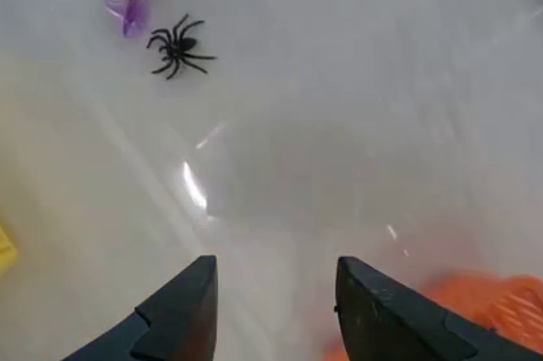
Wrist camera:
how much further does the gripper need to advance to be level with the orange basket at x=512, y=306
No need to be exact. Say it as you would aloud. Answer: sixty-five millimetres
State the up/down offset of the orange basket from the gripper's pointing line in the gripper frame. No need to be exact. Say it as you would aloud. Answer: down by fifty-two millimetres
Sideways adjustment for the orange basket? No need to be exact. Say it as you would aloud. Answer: right by one hundred eight millimetres
